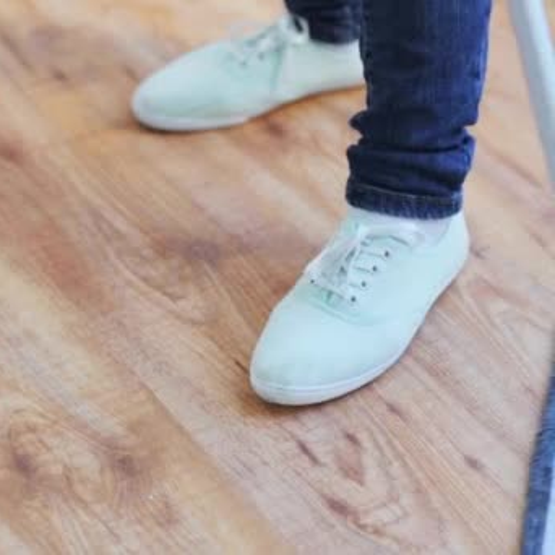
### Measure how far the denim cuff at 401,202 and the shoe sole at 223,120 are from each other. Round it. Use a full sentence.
The actual distance between the denim cuff at 401,202 and the shoe sole at 223,120 is close to 1 foot.

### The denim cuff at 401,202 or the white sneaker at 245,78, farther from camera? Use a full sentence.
Of the denim cuff at 401,202 and the white sneaker at 245,78, the camera is farther from the white sneaker.

